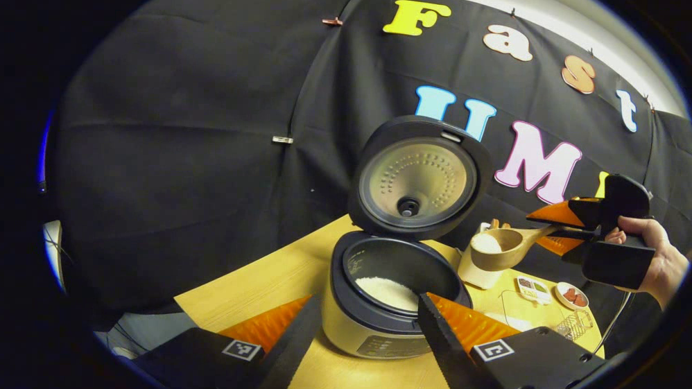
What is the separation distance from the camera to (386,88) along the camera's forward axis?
2.744ft

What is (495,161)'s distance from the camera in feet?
2.309

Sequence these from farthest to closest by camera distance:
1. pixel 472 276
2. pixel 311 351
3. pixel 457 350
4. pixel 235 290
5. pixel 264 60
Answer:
pixel 264 60, pixel 472 276, pixel 235 290, pixel 311 351, pixel 457 350

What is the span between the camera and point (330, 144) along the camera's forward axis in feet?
3.088

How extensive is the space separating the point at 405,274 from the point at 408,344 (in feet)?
0.707

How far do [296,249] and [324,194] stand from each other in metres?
0.456

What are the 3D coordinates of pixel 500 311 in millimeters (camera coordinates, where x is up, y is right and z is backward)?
(-371, 415, -416)

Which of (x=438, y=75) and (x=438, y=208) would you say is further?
(x=438, y=75)

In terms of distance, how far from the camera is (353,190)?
0.373 m

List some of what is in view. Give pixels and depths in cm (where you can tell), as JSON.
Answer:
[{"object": "wooden spoon", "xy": [505, 246]}, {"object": "rice cooker", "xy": [370, 331], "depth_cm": 20.9}, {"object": "white chopstick holder", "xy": [474, 274], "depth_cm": 52.5}]

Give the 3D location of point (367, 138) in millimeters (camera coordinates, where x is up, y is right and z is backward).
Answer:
(259, 85, -871)

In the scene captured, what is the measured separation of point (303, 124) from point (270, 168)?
27.0cm

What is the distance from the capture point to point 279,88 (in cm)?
78.7

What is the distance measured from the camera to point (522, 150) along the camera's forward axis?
645 mm

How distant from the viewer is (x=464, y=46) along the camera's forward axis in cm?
65.1

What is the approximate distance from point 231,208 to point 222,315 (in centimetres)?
60.5

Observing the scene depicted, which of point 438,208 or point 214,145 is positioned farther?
point 214,145

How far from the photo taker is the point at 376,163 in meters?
0.341
